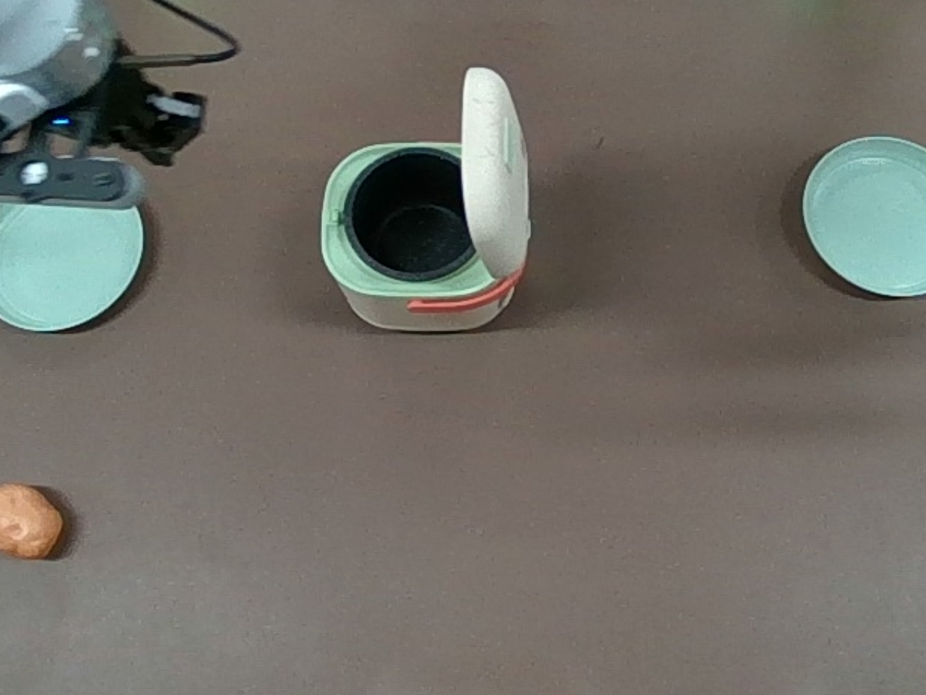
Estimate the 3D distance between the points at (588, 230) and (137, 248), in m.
0.524
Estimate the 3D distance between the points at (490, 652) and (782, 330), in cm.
46.9
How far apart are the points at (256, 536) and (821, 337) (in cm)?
65.2
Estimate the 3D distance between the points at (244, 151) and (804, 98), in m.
0.687
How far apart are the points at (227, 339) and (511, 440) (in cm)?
34.1
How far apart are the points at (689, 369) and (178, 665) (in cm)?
61.8
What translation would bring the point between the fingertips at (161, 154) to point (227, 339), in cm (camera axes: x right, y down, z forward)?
-3.4, 16.9, 33.9
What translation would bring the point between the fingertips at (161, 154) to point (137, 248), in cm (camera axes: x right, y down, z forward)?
-14.5, 6.6, 36.5
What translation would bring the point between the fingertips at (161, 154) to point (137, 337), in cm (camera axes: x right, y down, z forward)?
-13.7, 16.7, 34.3
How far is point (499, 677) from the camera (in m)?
0.984
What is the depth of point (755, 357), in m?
1.095
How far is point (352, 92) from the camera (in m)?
1.230
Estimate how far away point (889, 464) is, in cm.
105.1
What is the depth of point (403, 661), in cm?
99.8
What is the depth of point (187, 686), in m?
0.995
